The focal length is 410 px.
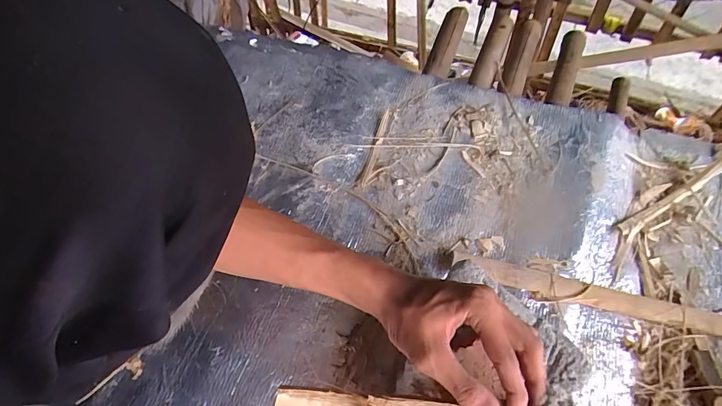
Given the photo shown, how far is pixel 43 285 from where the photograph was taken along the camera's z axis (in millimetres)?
143

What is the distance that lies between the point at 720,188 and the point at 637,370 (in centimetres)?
31.5

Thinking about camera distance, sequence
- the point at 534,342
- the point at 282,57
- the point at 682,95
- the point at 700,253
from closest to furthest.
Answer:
the point at 534,342, the point at 700,253, the point at 282,57, the point at 682,95

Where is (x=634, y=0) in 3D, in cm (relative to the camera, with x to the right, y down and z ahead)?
(62.8, -46.5, 93.9)

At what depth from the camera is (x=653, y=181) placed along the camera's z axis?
0.590 metres

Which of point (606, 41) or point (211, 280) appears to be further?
point (606, 41)

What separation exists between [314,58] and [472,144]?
0.298 m

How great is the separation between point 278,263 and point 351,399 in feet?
0.392

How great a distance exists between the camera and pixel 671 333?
48.1cm

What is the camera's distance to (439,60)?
70.9cm

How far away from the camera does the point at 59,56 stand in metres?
0.153

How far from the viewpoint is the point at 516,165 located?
587 mm

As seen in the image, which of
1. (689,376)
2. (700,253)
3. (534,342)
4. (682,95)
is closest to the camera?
(534,342)

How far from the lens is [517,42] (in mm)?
696

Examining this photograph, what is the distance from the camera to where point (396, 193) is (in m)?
0.564

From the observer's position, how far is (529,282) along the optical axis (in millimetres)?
492

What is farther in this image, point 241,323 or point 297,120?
point 297,120

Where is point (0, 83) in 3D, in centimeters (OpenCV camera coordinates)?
(-13.9, -4.6, 15.7)

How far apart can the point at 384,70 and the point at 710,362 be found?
22.38 inches

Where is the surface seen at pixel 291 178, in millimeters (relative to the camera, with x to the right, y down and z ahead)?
(-97, -34, 569)

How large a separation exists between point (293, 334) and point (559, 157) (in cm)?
44.0

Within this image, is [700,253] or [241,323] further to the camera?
[700,253]

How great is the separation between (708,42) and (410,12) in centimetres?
195.8
